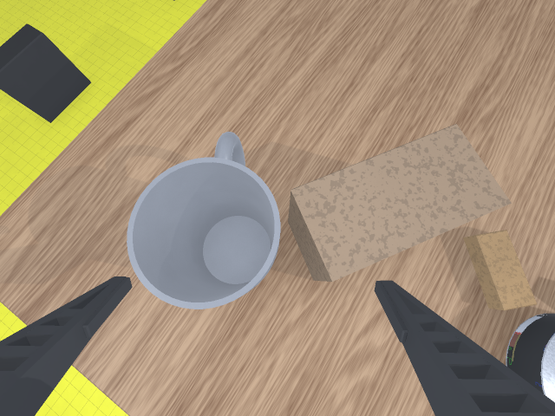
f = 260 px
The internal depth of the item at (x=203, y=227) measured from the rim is 9.1 centimeters.
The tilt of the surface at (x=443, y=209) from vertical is 90°.
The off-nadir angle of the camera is 15°.
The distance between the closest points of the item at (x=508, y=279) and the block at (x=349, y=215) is 2.8 centimeters.
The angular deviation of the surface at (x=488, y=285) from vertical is 0°.
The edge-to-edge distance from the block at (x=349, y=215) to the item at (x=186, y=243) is 1.2 centimeters.
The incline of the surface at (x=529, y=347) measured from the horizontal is 90°.
